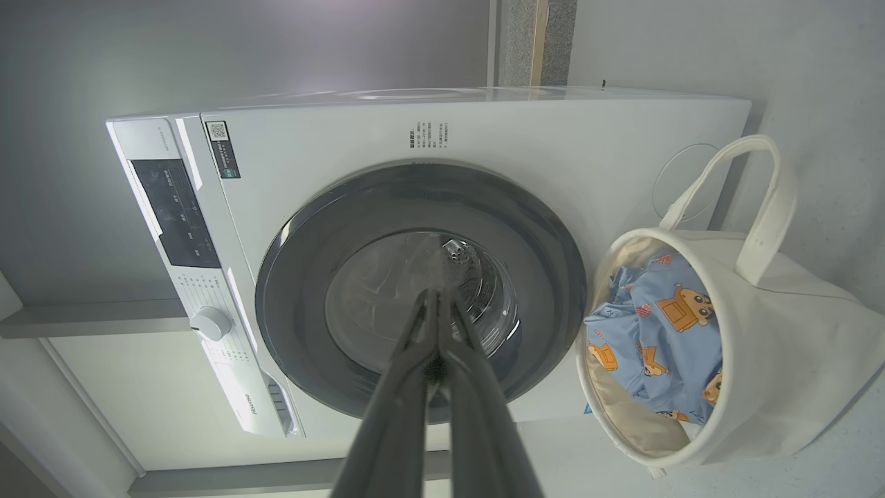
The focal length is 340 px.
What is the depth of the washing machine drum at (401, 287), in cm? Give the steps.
True span ~ 45.1 cm
Opposite edges: (256, 304), (583, 268)
Span in the image = sqrt((583 - 256)**2 + (304 - 268)**2) = 329 px
Depth = focal length * true span / span in the image = 340 * 45.1 / 329 = 46.6 cm
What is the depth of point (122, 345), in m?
1.39
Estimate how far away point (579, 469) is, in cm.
106.7
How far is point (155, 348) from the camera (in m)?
1.41
